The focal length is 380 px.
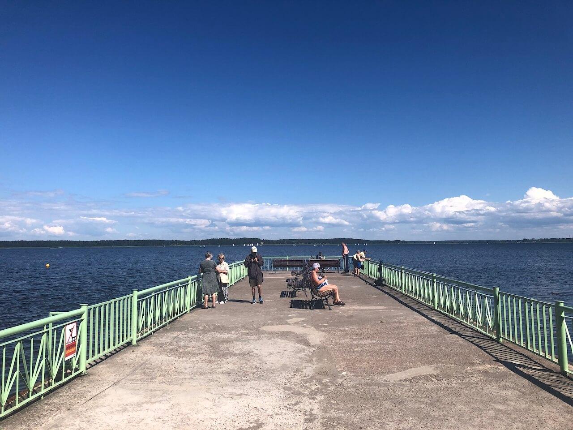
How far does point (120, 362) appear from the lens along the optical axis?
21.5ft

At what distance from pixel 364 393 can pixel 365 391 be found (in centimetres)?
7

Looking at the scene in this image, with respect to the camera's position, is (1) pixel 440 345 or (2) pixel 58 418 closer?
(2) pixel 58 418

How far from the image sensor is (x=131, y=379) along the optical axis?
18.9ft

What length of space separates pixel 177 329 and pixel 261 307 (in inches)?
135

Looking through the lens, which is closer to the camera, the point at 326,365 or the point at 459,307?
the point at 326,365

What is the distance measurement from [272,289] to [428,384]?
1080 cm

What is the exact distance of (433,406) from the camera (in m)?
4.74

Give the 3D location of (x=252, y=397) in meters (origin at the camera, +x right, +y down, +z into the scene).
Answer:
(-0.45, 2.41, 5.04)

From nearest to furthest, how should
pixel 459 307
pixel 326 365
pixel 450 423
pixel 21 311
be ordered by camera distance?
1. pixel 450 423
2. pixel 326 365
3. pixel 459 307
4. pixel 21 311

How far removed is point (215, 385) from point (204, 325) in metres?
3.97

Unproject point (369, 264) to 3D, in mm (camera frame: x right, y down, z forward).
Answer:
(4484, 2671, 20625)

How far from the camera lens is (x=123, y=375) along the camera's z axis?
19.5 feet

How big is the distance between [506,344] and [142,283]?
3564 cm

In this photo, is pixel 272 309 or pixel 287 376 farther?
pixel 272 309

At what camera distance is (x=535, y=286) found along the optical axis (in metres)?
35.2

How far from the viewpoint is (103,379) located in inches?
227

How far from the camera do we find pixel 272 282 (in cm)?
1847

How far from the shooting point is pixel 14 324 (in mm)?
19328

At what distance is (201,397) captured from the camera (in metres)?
5.07

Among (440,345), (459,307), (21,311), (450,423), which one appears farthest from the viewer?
(21,311)

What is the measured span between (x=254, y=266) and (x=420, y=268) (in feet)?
172

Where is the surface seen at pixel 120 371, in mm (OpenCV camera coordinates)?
(-2648, 2498, 6098)
